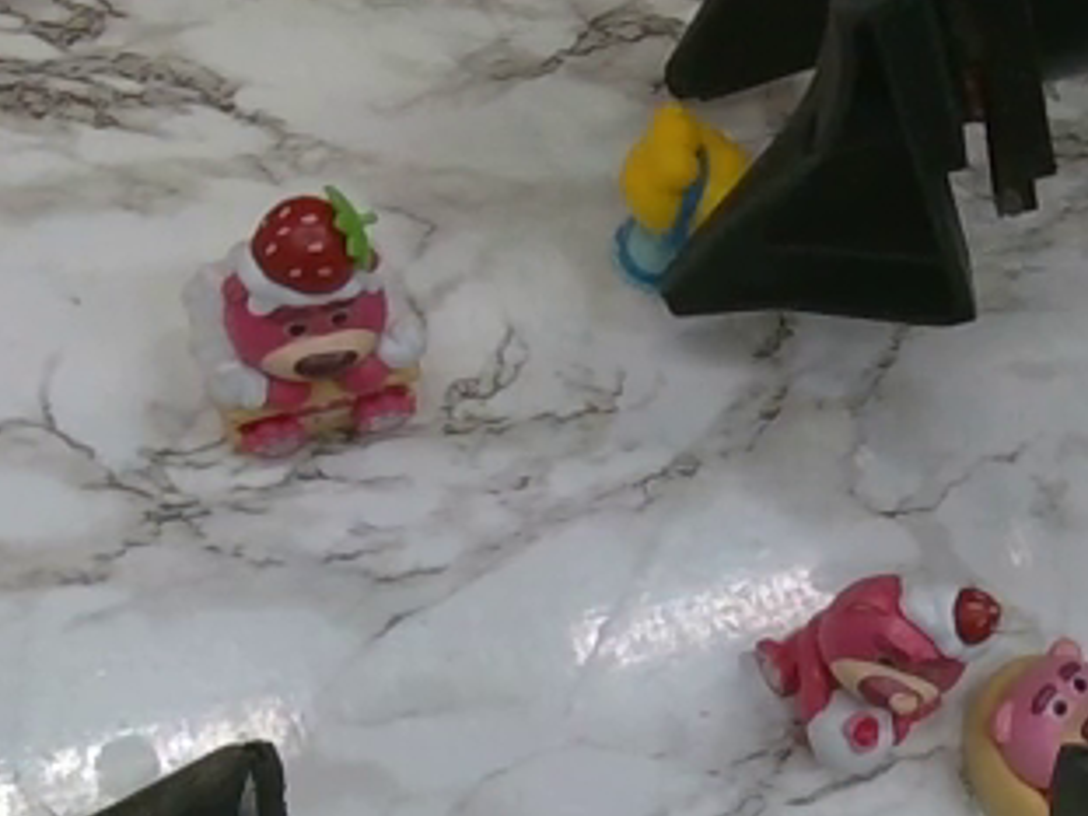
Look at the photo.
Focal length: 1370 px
the small red toy located at <886, 653> width across: 3.7 cm
sensor-to-small red toy located at <886, 653> distance: 32.6 cm
measured depth of the yellow duck: 33.9 cm
